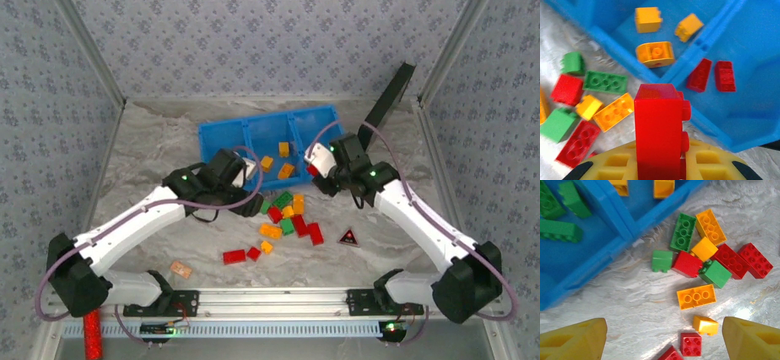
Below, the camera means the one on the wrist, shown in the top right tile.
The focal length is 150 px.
Query: If I'm looking through this camera, how far away is the long green brick at pixel (604, 81), in inches? A rough figure will do. Digits only.
Result: 10
Query: If I'm looking through this camera, how far away is the surface at (546, 80), in inches? A rough figure will do. Digits only.
Result: 9
Query: If I'm looking through this camera, how far away is the surface at (589, 62), in inches? A rough figure will do. Digits only.
Result: 10
Query: If I'm looking through this camera, how far away is the blue bin at pixel (709, 47), in inches? A rough figure will do. Digits only.
Result: 7
Query: If I'm looking through this camera, how far away is the marbled table at pixel (549, 41), in inches? A rough figure will do. Digits only.
Result: 10
Query: If I'm looking through this camera, how far away is the surface at (555, 27), in inches? A rough figure will do. Digits only.
Result: 10
Query: Roughly how much farther back than the surface at (543, 81) is the surface at (753, 48), in inches? A rough figure will do. Digits only.
Result: 3
